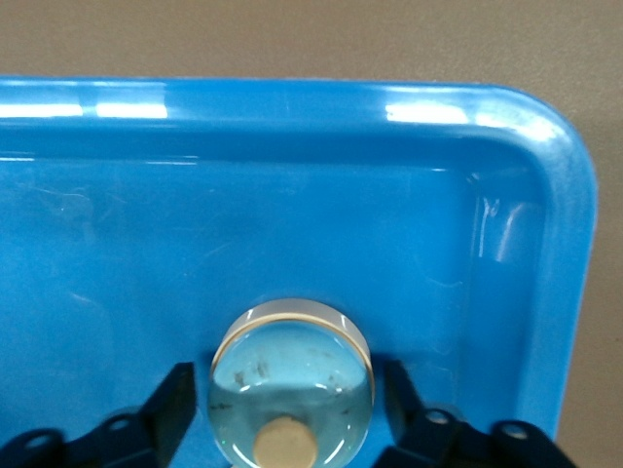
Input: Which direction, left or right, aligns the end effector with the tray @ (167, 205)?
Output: Left
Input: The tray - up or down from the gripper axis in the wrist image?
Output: Up
